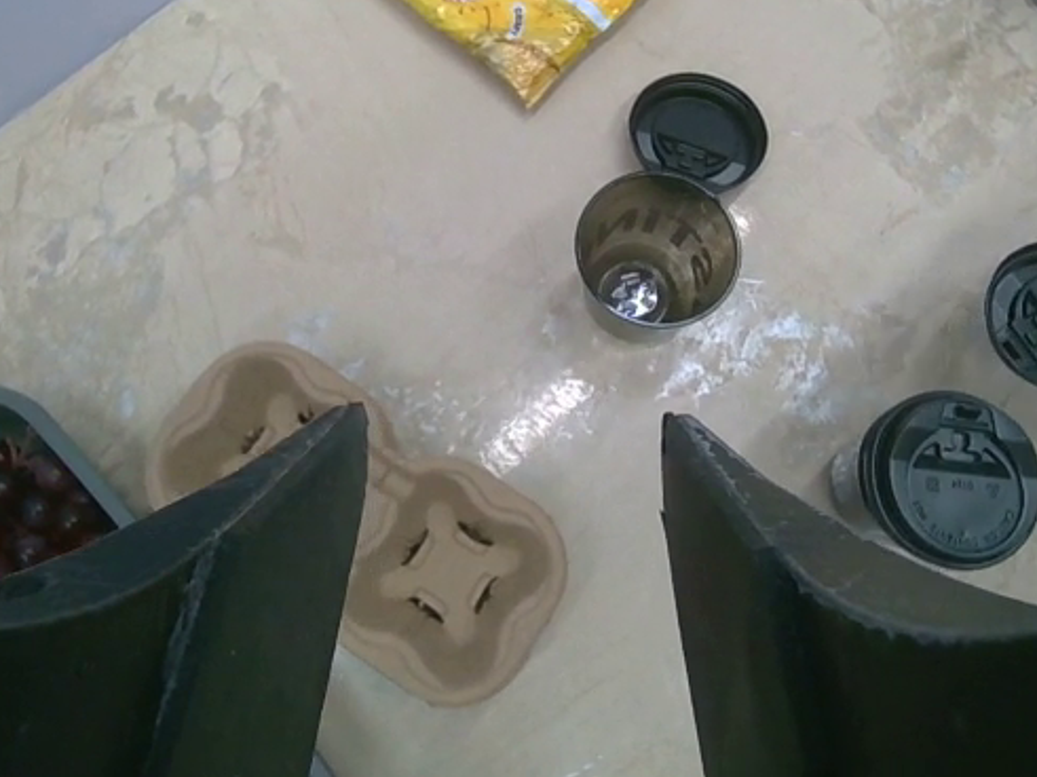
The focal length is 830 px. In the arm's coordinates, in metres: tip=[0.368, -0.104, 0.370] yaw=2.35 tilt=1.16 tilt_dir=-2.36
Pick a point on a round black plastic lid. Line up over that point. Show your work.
Round black plastic lid: pixel (695, 127)
Where the gripper would land: (529, 516)
Error right in the image ≈ 0.108 m
Error up in the image ≈ 0.257 m
Image right, in the arm's axes = (cos(yaw), sin(yaw)) = (cos(2.35), sin(2.35)) = (-0.703, 0.711)
Image up, in the arm's axes = (-sin(yaw), cos(yaw)) = (-0.711, -0.703)
Move = error right × image right + error up × image up = 0.108 × (-0.703, 0.711) + 0.257 × (-0.711, -0.703) = (-0.259, -0.104) m
Goal = tip + move = (0.368, -0.104) + (-0.259, -0.104) = (0.109, -0.208) m
Length of the move = √((-0.259)² + (-0.104)²) = 0.279 m
Lined up before moving (within 0.02 m)? 0.279 ≥ 0.02, so no
